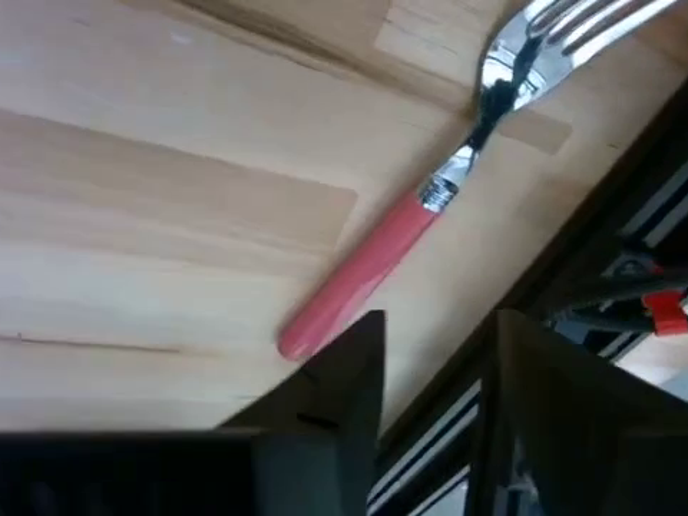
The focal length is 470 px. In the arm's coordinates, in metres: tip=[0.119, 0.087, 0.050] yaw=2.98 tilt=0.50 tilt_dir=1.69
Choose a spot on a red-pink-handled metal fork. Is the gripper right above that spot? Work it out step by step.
Red-pink-handled metal fork: at (559, 30)
Spot straight below the gripper: (413, 175)
Error right in the image ≈ 0.039 m
Error up in the image ≈ 0.042 m
Image right, in the arm's axes = (cos(yaw), sin(yaw)) = (cos(2.98), sin(2.98)) = (-0.987, 0.161)
Image up, in the arm's axes = (-sin(yaw), cos(yaw)) = (-0.161, -0.987)
Move = error right * image right + error up * image up = 0.039 * (-0.987, 0.161) + 0.042 * (-0.161, -0.987) = (-0.045, -0.035) m
New position = tip + move = (0.119, 0.087) + (-0.045, -0.035) = (0.074, 0.052) m
Distance to move = sqrt((-0.045)^2 + (-0.035)^2) = 0.057 m
Lined up (within 0.02 m)? 0.057 >= 0.02, so no
